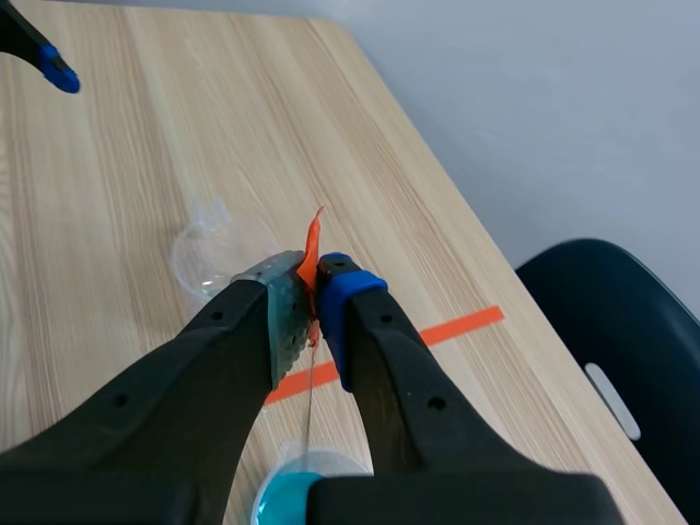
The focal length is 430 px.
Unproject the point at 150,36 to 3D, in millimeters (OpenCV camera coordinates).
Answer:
(-320, -347, 655)

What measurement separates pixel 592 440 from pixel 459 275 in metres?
0.25

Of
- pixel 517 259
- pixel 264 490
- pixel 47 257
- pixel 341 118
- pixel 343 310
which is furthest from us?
pixel 517 259

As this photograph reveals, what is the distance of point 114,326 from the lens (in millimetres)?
402

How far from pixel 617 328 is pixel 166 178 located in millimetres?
622

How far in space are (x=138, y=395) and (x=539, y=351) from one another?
55.8 centimetres

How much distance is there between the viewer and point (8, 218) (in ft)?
1.41

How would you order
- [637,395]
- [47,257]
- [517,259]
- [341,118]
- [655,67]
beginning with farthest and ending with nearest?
[517,259]
[655,67]
[341,118]
[637,395]
[47,257]

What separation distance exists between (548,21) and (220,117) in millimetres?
613

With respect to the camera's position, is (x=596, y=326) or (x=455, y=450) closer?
(x=455, y=450)

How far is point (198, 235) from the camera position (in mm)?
467

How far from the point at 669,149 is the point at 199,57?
87.5 centimetres

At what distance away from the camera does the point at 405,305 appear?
52.0cm

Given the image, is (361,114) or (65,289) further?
(361,114)

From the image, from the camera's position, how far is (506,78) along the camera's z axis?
86.1cm

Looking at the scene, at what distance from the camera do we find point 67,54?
585 mm

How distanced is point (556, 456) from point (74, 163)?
0.64 meters

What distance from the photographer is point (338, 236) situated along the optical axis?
55.0cm

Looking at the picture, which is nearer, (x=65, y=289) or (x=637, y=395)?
(x=65, y=289)

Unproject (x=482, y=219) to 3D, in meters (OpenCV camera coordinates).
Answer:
(0.337, -0.109, 1.143)

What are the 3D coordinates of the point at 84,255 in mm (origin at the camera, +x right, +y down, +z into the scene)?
(-277, -5, 432)

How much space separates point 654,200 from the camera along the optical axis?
2.988ft

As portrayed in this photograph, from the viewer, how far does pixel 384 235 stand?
1.881 ft
